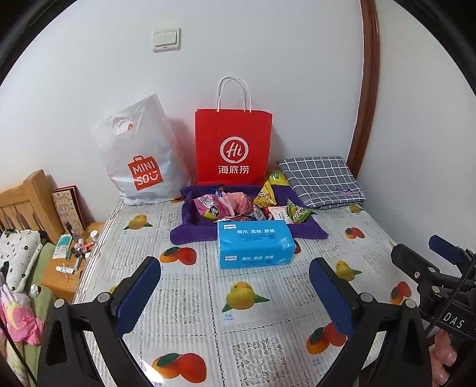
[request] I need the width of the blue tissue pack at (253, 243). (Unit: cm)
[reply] 9.6 cm
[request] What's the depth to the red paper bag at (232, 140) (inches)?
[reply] 20.0 in
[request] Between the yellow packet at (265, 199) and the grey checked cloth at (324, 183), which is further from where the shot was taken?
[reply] the grey checked cloth
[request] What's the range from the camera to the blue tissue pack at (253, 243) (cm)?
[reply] 34.4 cm
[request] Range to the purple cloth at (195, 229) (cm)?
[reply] 40.7 cm
